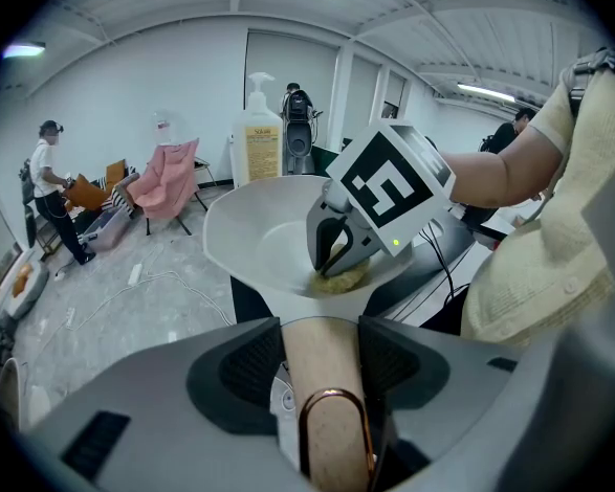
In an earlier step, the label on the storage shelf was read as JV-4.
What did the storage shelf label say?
JV-4

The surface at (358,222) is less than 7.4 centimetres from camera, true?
No.

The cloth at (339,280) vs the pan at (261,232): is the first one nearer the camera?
Yes.

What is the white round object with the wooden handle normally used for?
cooking food

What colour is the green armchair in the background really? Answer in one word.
Pink

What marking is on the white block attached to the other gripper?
It has a black square with a blocky white pattern inside it.

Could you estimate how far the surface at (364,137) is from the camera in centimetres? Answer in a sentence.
I'd say 8.6 centimetres.

